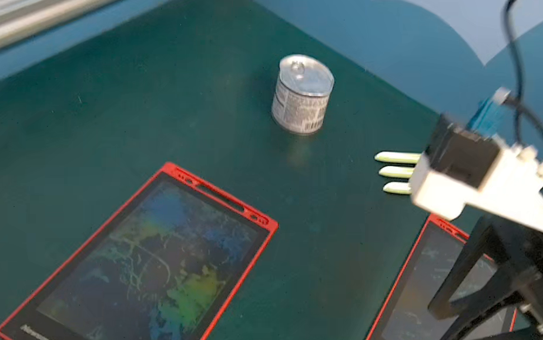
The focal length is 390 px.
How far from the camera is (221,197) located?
0.454 m

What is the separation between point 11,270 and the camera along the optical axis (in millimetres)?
372

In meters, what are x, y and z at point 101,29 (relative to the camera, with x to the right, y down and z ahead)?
(-0.216, -0.167, 0.601)

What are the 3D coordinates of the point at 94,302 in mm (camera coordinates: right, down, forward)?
(-150, 109, 362)

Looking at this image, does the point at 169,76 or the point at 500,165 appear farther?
the point at 169,76

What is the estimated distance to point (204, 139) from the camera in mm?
505

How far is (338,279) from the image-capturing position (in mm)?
410

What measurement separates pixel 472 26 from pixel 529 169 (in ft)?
1.570

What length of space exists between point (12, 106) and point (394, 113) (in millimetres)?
476

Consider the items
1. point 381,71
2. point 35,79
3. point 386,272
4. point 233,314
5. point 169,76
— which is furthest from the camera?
point 381,71

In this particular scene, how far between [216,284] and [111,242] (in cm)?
10.4

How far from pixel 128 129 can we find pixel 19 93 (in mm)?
117

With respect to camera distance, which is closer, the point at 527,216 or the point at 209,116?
the point at 527,216

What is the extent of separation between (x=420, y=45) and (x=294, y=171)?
32.3cm

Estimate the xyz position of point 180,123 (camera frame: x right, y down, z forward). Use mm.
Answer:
(-105, -48, 517)

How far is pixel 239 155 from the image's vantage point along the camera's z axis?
497 millimetres

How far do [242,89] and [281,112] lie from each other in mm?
72

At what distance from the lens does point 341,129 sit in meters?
0.561

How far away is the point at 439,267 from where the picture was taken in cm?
43.6

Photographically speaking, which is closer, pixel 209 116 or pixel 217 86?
pixel 209 116

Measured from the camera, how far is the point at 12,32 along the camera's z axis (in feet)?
1.568

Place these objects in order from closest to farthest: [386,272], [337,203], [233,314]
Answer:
[233,314] → [386,272] → [337,203]

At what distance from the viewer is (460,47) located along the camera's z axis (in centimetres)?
61.1
